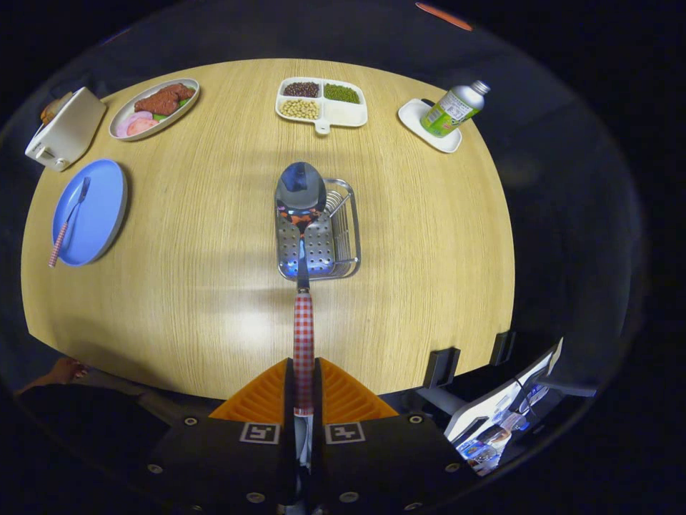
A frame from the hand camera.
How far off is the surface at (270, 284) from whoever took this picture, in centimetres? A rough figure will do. Roughly 28 centimetres from the viewpoint.
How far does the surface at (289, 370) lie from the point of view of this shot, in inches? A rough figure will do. Somewhere near 5 inches.
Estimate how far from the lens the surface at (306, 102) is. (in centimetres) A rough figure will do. Roughly 31 centimetres from the viewpoint.
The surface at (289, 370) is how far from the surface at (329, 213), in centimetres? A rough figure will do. Best guess: 22 centimetres.
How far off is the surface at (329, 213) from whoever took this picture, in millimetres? Estimated at 294 millimetres.
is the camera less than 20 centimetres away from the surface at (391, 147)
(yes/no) No.
